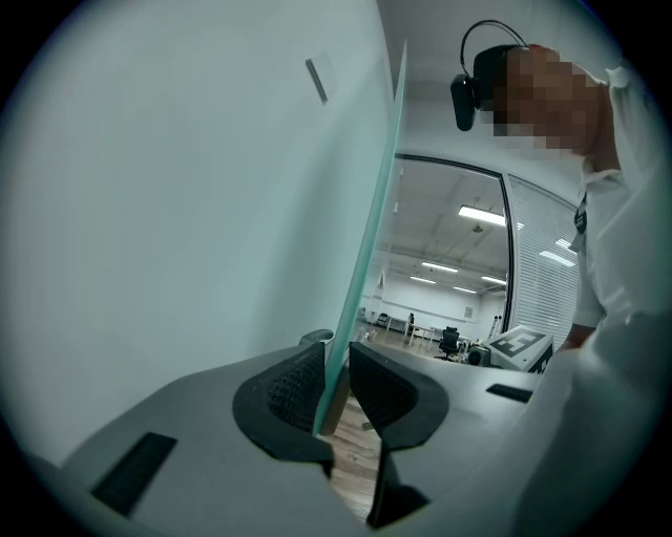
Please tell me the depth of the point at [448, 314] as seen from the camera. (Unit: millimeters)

4053

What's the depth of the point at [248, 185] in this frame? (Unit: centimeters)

14.4

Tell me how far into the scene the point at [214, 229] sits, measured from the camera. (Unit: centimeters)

12.5

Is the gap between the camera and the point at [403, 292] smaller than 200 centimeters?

Nope.

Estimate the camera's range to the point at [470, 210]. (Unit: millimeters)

2107

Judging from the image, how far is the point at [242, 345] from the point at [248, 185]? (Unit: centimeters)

19.6

